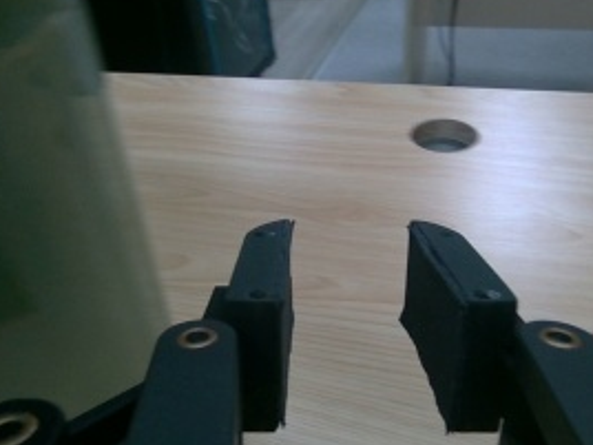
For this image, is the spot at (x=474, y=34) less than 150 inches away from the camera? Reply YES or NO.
YES
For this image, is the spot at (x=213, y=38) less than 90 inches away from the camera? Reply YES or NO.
YES
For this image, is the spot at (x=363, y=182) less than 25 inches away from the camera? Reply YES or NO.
YES
